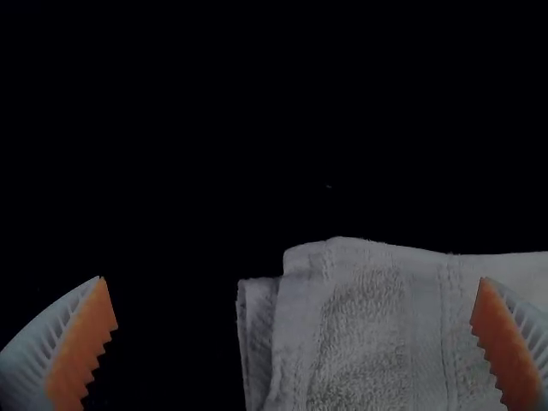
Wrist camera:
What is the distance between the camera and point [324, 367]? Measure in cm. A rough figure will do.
18 cm from the camera.

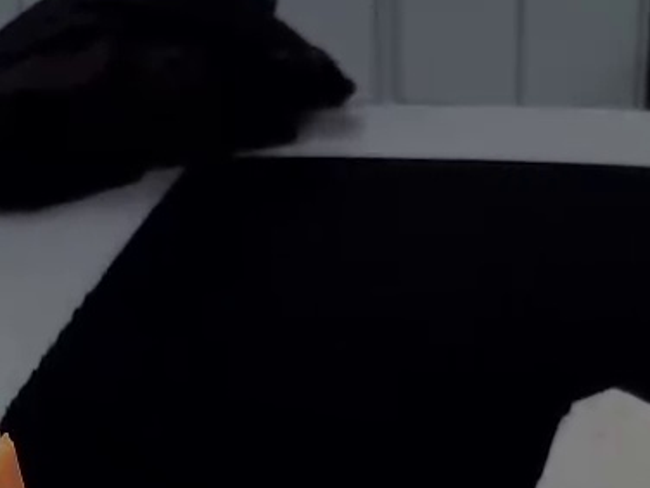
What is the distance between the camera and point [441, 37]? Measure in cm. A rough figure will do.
333 cm from the camera.

